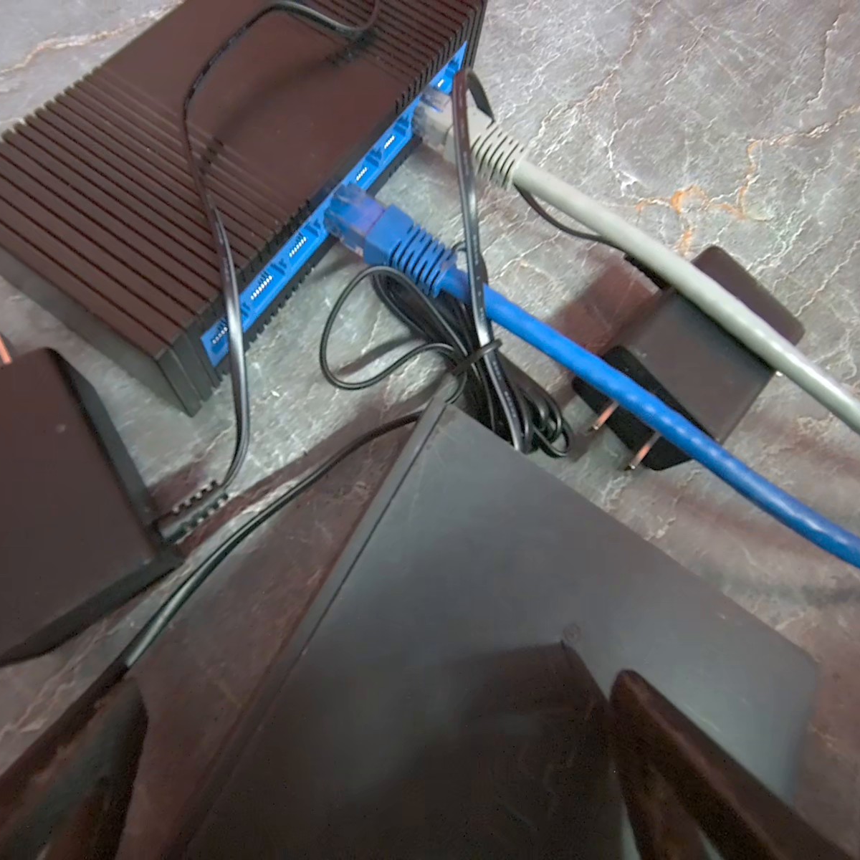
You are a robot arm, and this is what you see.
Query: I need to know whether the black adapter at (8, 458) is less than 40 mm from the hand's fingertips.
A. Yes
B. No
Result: B.
